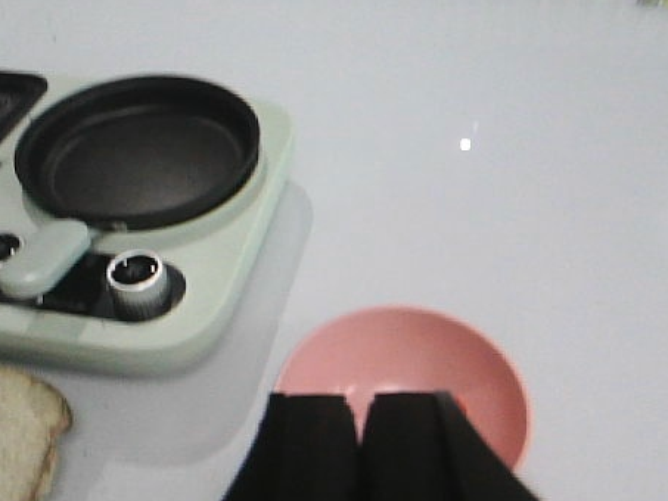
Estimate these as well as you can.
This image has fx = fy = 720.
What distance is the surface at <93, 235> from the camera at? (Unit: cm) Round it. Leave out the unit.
47
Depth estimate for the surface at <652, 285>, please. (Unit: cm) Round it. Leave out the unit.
51
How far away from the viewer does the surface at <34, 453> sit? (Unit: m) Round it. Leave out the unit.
0.39
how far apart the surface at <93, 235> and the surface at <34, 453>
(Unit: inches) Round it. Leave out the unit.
5
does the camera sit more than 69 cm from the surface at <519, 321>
no
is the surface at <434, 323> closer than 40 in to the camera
yes
